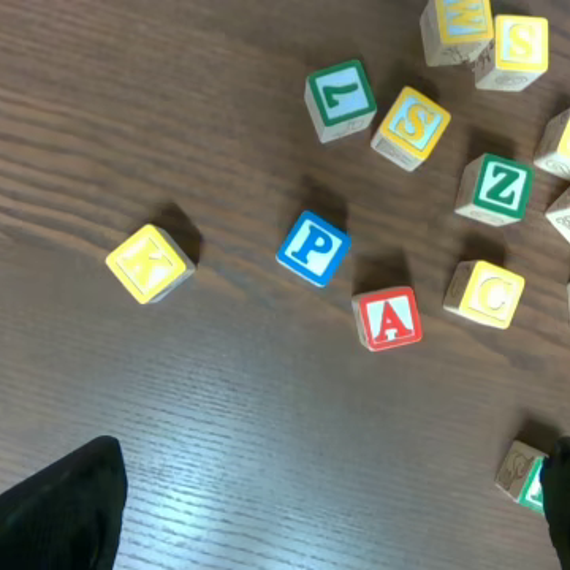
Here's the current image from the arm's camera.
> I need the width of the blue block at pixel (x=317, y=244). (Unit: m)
Around 0.030 m
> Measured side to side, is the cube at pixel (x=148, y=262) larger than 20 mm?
Yep
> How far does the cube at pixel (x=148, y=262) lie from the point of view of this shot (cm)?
Around 26.0 cm
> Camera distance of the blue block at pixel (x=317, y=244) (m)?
Around 0.268 m
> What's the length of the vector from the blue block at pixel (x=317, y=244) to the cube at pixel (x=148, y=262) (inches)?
Around 3.4 in
